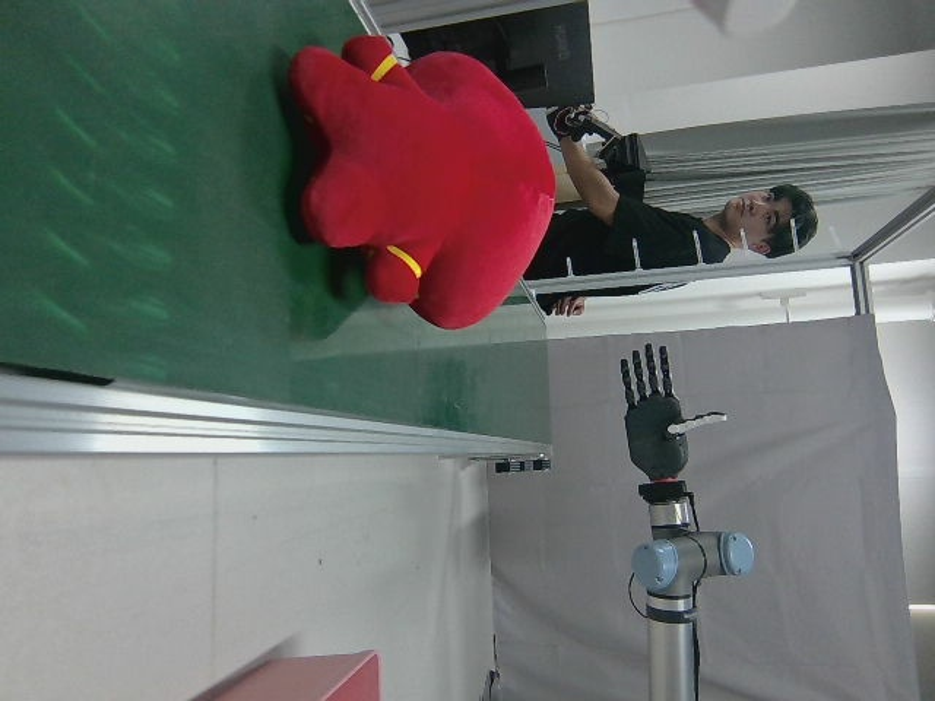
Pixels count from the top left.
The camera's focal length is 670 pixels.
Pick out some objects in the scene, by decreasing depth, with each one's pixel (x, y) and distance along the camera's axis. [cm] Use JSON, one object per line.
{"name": "gray curtain", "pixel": [802, 465], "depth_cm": 155.1}
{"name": "red plush toy", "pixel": [433, 167], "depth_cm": 32.8}

